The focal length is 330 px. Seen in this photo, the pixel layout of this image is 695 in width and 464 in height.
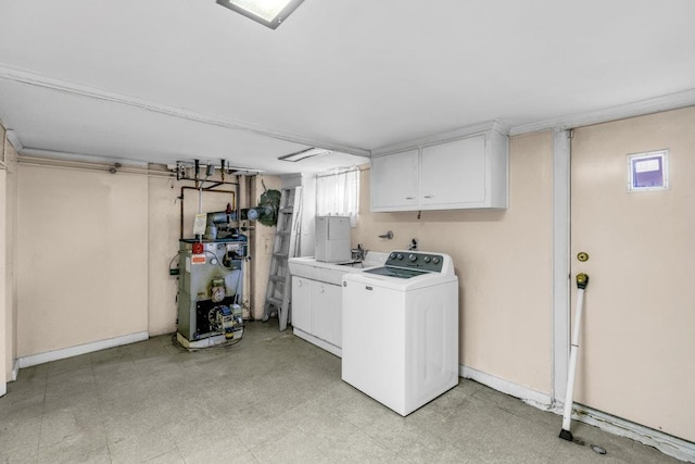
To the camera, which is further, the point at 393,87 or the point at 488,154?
the point at 488,154

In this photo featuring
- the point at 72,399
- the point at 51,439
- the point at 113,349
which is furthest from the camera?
the point at 113,349

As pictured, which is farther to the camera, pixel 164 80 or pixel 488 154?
pixel 488 154

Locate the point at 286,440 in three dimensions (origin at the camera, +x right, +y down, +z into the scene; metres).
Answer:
(-0.41, 1.40, 2.20)

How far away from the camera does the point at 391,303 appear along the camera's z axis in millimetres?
2529

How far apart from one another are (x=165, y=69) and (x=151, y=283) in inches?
131

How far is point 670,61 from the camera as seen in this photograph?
5.21 ft

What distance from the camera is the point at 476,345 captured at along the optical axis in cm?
303

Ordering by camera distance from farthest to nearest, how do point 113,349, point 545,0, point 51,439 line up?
point 113,349 > point 51,439 > point 545,0

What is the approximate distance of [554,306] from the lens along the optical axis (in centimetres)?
255

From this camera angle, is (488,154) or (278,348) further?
(278,348)

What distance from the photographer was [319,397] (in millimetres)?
2748

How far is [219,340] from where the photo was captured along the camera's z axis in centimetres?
394

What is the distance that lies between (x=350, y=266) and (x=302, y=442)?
1952mm

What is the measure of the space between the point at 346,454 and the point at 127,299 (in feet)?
10.9

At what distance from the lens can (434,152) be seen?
114 inches

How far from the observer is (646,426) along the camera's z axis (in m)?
2.18

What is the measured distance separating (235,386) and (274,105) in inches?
94.4

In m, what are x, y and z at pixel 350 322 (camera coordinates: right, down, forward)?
(0.02, 0.80, 2.88)

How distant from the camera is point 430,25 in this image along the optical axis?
130 cm

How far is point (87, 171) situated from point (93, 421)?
2637mm

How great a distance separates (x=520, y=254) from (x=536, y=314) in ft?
1.62

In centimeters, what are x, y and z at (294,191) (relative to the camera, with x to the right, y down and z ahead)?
(-77, -59, 475)
